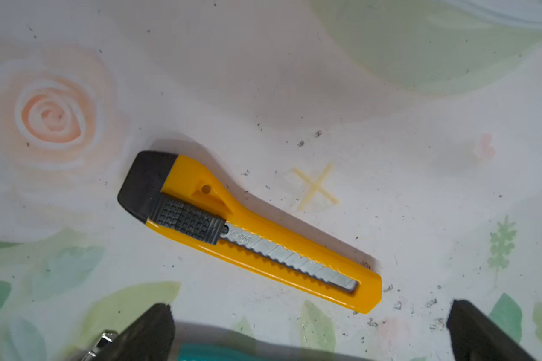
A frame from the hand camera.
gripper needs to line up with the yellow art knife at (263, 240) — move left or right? Left.
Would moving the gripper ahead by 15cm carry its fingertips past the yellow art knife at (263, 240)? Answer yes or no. Yes.
